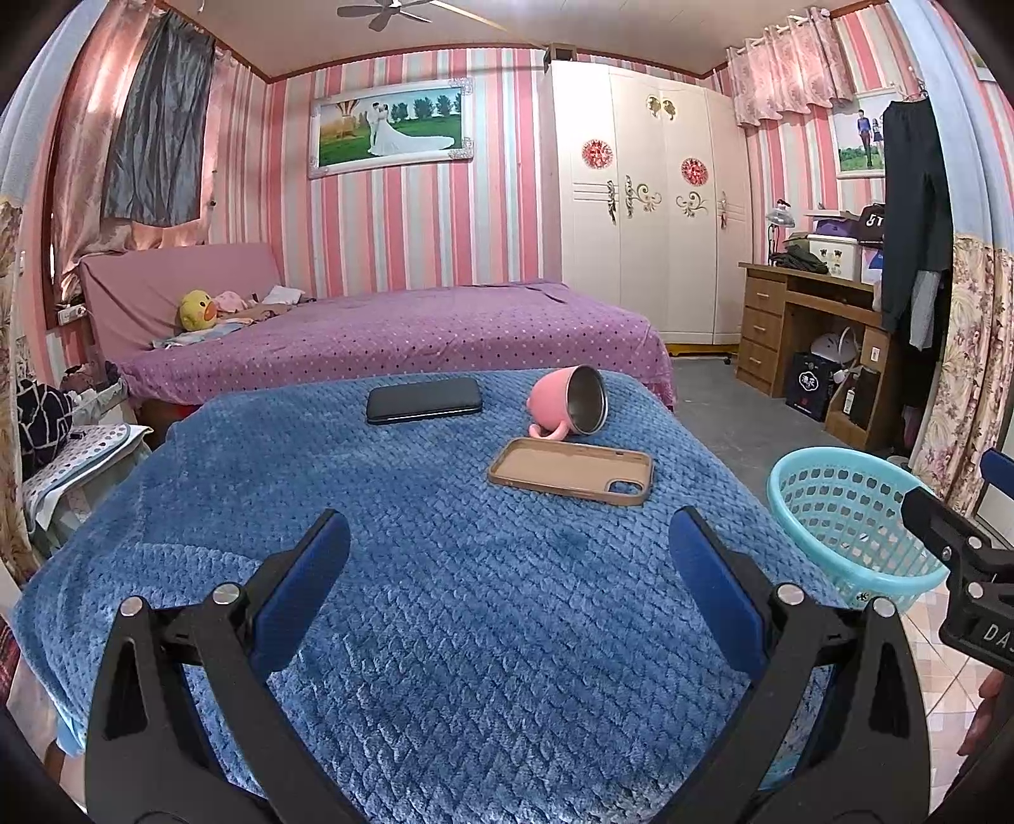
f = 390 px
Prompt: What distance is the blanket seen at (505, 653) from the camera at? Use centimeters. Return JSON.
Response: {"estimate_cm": 18.9}

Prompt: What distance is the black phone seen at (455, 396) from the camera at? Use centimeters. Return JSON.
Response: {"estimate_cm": 51.7}

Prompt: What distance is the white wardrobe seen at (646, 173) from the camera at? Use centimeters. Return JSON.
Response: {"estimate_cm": 221.3}

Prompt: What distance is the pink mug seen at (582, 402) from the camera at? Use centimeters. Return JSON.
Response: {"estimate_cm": 46.6}

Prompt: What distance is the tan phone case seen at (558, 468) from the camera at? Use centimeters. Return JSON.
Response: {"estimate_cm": 37.1}

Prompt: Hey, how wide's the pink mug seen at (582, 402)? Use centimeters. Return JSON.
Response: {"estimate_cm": 6.7}

